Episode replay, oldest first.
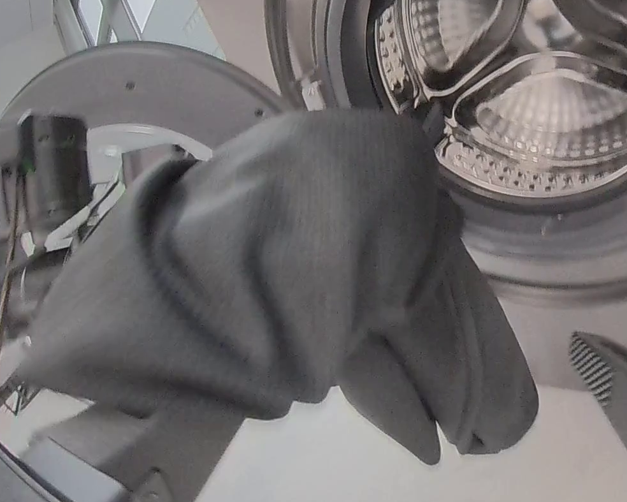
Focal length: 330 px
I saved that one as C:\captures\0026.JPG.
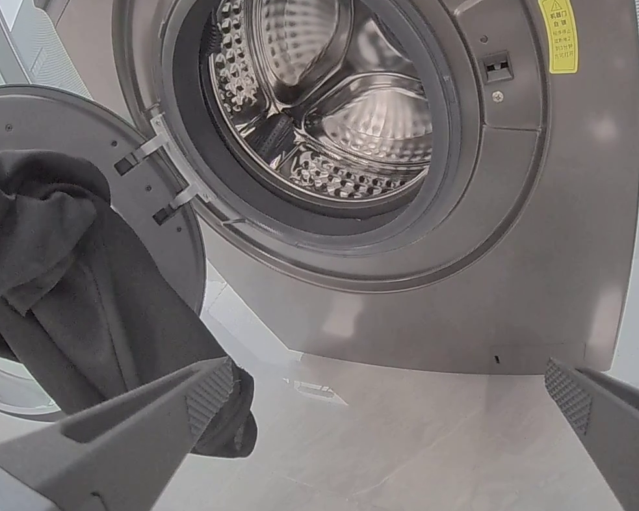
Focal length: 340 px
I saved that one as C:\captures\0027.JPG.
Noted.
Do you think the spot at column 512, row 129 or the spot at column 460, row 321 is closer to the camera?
the spot at column 512, row 129
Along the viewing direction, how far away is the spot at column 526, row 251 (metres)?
about 0.28m
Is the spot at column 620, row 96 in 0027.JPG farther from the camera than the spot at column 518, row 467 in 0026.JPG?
no
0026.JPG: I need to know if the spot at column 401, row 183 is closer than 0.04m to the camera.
no
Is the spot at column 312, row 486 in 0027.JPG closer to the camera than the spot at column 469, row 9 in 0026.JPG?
no
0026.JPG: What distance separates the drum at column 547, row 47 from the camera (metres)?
about 0.32m
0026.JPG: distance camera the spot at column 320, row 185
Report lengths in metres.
about 0.09m
